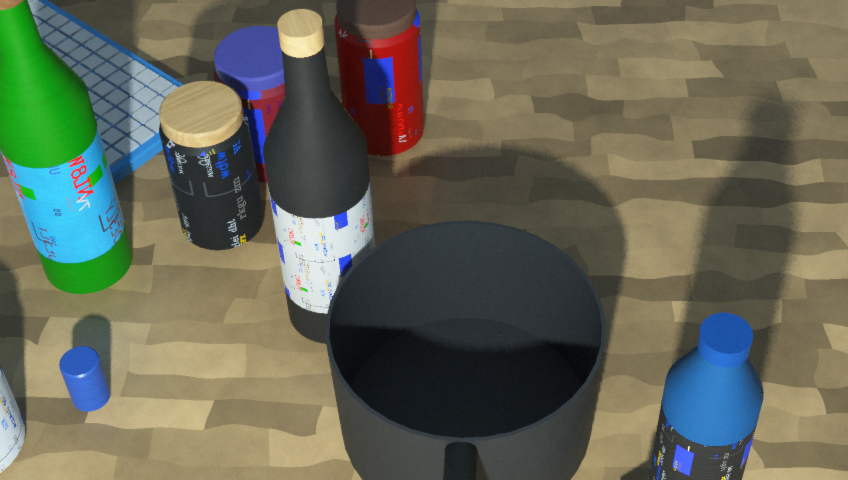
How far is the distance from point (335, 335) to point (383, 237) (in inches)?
7.82

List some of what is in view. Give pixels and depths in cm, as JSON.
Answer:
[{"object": "bottle", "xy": [315, 178], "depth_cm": 97.3}]

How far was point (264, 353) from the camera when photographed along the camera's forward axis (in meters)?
1.109

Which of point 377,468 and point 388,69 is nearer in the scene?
point 377,468

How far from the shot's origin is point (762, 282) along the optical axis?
114.4cm

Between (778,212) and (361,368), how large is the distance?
395mm

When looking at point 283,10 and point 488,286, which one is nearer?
point 488,286

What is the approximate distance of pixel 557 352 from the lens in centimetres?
109.6

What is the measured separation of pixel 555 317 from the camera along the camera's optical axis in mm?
1071

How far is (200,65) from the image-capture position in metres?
1.348

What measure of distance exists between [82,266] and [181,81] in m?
0.272

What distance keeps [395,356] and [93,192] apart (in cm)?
27.3

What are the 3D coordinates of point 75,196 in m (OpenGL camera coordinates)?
(-0.273, 0.034, -1.075)

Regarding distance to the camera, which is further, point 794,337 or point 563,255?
point 794,337

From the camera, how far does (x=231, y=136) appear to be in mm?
1100

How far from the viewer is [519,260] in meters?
1.056

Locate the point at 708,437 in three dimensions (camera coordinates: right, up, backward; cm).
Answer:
(16.9, -11.8, -81.6)

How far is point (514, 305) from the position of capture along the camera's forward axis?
43.17 inches
